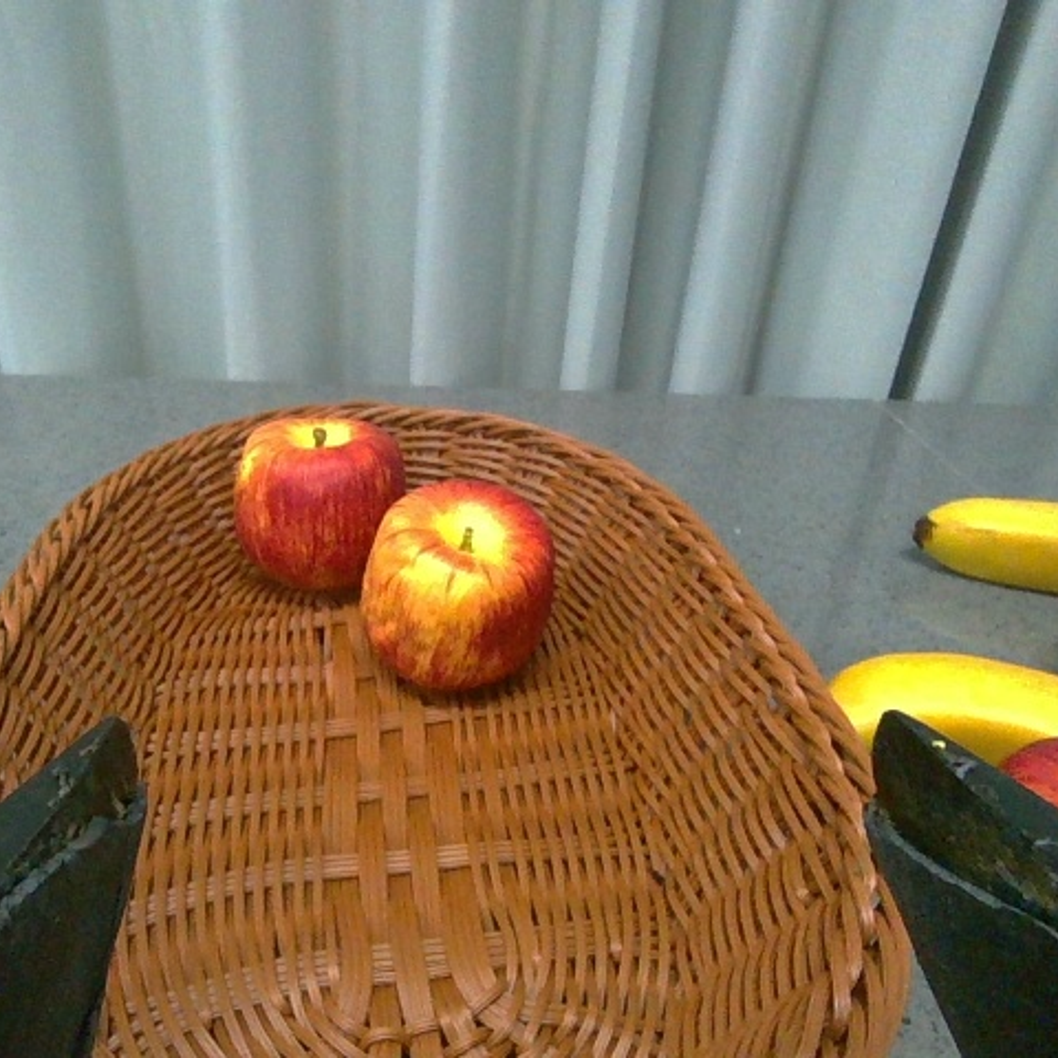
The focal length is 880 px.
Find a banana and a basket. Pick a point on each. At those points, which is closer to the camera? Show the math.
Banana: at (1039, 545), depth ≈ 39.8 cm
Basket: at (602, 854), depth ≈ 25.7 cm
Depths: 25.7 < 39.8
Closer to the camera: basket
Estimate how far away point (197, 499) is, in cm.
37.4
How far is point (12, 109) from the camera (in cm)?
56.0
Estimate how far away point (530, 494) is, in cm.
38.5
